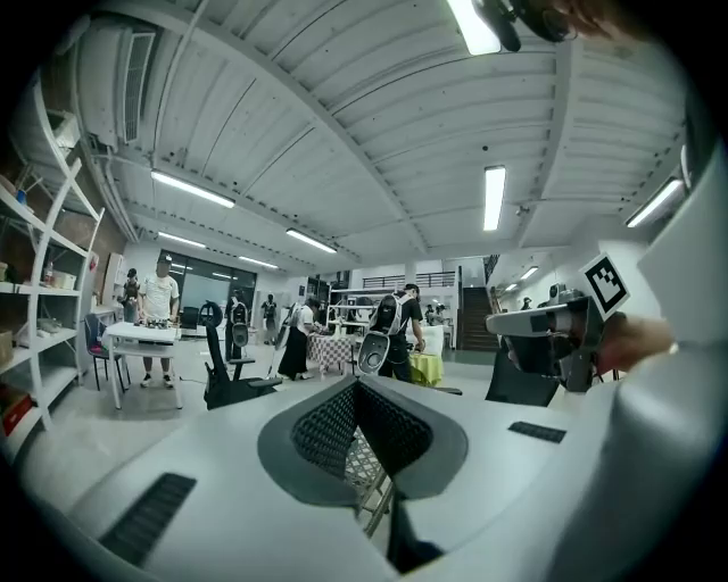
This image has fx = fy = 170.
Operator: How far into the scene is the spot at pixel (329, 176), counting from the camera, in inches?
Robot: 77.7
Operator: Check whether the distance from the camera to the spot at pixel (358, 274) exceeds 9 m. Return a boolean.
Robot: false
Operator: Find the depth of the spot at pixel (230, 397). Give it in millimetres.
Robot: 905
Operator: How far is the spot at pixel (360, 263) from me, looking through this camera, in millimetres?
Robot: 4937
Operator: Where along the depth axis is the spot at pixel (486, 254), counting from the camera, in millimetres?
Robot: 3224
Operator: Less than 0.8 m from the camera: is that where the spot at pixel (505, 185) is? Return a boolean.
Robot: false
